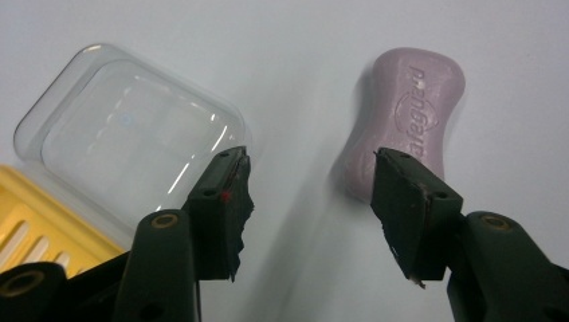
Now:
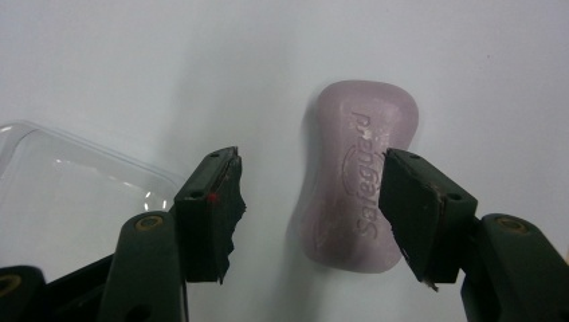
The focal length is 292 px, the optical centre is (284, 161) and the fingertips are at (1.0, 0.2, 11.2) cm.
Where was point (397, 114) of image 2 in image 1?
[449, 73]
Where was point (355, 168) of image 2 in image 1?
[407, 110]
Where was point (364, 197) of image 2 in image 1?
[413, 136]
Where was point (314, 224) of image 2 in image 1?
[363, 155]
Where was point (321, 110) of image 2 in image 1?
[378, 68]
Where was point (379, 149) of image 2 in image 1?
[430, 99]
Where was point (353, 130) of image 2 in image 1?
[409, 80]
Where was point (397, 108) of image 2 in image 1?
[449, 68]
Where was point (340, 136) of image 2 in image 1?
[396, 83]
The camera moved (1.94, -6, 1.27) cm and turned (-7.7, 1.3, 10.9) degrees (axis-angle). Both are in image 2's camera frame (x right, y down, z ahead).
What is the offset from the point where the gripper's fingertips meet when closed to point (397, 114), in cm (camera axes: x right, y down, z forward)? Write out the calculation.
Match in image 1: (449, 73)
Lens distortion: small
With the camera's turn undone = (449, 73) rotated by (7.7, -1.3, -10.9) degrees = (426, -1)
Shift in y = -1 - 114 = -115 px
Pixels from centre = -1 - 161 = -162 px
Depth = (focal length × move down - pixels from centre × move ahead) / shift = (292 × (-6) - (-162) × 1.27) / (-115) = (-1752 - (-205.74)) / (-115) = -1546.26 / (-115) = 13.4 cm
Right of the camera = (x - centre x) × depth / focal length = (397 - 284) × 13.4 / 292 = 5.2 cm
Down from the camera = (y - centre y) × depth / focal length = (114 - 161) × 13.4 / 292 = -2.2 cm
Offset = (right, down, depth) - fingertips = (5.2, -2.2, 13.4) - (1.0, 0.2, 11.2) = (4.2, -2.4, 2.2) cm
Is that point where the fingertips would close? no
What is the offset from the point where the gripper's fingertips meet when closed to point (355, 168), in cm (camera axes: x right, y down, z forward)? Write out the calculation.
Match in image 1: (407, 110)
Lens distortion: small
With the camera's turn undone = (407, 110) rotated by (7.7, -1.3, -10.9) degrees = (388, 46)
Shift in y = 46 - 168 = -122 px
Pixels from centre = 46 - 161 = -115 px
Depth = (focal length × move down - pixels from centre × move ahead) / shift = (292 × (-6) - (-115) × 1.27) / (-122) = (-1752 - (-146.05)) / (-122) = -1605.95 / (-122) = 13.2 cm
Right of the camera = (x - centre x) × depth / focal length = (355 - 284) × 13.2 / 292 = 3.2 cm
Down from the camera = (y - centre y) × depth / focal length = (168 - 161) × 13.2 / 292 = 0.3 cm
Offset = (right, down, depth) - fingertips = (3.2, 0.3, 13.2) - (1.0, 0.2, 11.2) = (2.2, 0.1, 2.0) cm
Is that point where the fingertips would close? no
